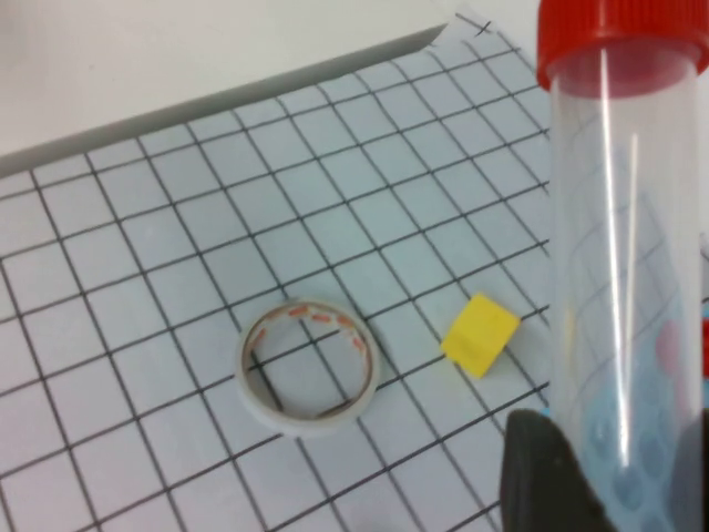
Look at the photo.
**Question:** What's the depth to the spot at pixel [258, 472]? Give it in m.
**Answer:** 0.397

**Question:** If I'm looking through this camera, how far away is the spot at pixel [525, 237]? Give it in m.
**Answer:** 0.514

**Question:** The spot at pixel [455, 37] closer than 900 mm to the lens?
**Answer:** yes

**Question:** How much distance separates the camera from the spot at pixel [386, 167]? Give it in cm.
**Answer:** 53.1

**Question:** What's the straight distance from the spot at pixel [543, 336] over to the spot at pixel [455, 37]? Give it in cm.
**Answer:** 30.8

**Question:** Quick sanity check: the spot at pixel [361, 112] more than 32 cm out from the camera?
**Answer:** yes

